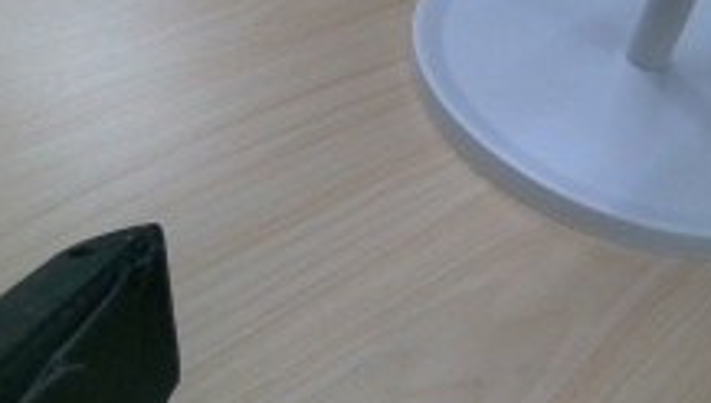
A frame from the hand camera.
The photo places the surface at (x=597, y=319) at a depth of 22.3cm.
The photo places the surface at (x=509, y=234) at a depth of 24.5cm.
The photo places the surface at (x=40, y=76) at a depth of 28.3cm.
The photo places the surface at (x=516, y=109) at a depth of 27.5cm.
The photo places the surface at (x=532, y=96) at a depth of 28.1cm.
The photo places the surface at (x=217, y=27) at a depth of 31.4cm.
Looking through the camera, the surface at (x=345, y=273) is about 23.0cm away.
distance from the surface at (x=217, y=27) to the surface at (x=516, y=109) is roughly 13.3cm
